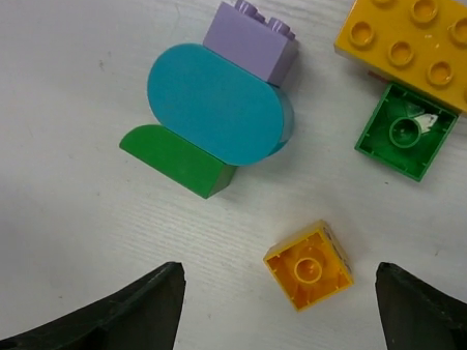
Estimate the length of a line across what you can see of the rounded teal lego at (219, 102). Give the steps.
True size ≈ 3.7 cm
Edges: (196, 145), (239, 68)
Size in pixels = √((239 - 196)² + (145 - 68)²) = 88 px
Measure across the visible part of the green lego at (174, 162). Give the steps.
True size ≈ 1.8 cm
Edges: (167, 175), (187, 141)
Size in pixels = √((187 - 167)² + (175 - 141)²) = 39 px
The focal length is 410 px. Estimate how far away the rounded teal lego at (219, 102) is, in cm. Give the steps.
Depth = focal length × true size / size in pixels = 410 × 3.7 / 88 = 17.2 cm
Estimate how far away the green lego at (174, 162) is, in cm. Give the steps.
Depth = focal length × true size / size in pixels = 410 × 1.8 / 39 = 18.9 cm
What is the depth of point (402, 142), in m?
0.176
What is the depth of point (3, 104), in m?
0.223
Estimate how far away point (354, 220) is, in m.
0.204
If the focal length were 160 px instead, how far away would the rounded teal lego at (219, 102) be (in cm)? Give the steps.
Depth = focal length × true size / size in pixels = 160 × 3.7 / 88 = 6.7 cm
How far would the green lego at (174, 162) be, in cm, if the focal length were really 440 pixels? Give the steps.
Depth = focal length × true size / size in pixels = 440 × 1.8 / 39 = 20.3 cm
